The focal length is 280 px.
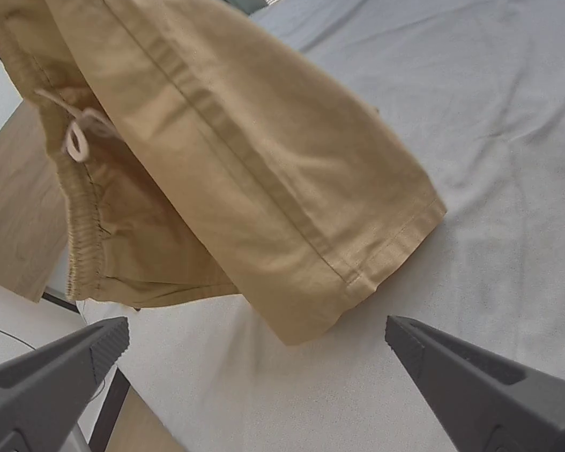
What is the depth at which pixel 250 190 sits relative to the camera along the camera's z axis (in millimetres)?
169

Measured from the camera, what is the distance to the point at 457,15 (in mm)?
352

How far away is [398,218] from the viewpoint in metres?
0.227

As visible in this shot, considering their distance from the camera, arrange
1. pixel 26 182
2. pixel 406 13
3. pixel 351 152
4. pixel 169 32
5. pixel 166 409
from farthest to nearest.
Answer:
pixel 26 182
pixel 406 13
pixel 166 409
pixel 351 152
pixel 169 32

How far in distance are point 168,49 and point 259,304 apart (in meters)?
0.185

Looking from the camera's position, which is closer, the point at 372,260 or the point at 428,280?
the point at 372,260

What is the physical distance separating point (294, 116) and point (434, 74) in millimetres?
307

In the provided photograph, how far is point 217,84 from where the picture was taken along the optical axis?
14.6 centimetres

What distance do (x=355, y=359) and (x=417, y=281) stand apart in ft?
0.313

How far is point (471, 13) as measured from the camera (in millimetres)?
335

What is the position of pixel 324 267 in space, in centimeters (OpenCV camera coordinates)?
(2.9, 3.0, 19.8)

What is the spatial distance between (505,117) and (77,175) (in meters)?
0.449

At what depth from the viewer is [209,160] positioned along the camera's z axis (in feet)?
0.511

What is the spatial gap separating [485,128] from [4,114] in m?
1.241

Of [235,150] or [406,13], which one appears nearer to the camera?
[235,150]

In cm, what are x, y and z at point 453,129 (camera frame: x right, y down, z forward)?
(21.0, -10.9, 29.5)

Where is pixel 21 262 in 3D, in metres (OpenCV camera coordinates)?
(-0.799, 0.148, 0.653)

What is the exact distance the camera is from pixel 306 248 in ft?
0.630

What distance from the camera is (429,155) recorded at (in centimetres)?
30.5

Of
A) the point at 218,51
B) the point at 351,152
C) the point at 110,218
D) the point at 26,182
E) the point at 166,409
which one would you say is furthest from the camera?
the point at 26,182

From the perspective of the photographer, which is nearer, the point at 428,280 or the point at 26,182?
the point at 428,280

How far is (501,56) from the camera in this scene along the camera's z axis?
28.0 cm

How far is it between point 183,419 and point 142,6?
0.463 m
